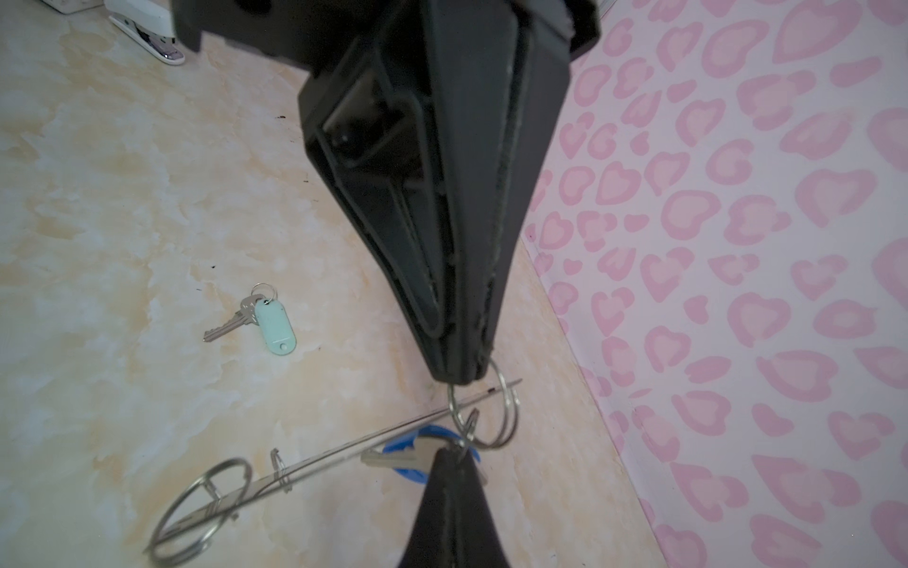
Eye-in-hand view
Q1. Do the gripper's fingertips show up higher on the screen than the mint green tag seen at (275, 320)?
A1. No.

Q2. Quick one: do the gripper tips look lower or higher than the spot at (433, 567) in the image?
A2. Higher.

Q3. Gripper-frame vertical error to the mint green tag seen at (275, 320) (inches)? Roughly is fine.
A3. Down by 2in.

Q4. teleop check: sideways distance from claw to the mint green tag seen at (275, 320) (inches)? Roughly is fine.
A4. Left by 6in.

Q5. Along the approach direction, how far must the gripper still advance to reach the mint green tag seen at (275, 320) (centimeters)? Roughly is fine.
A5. 16cm.

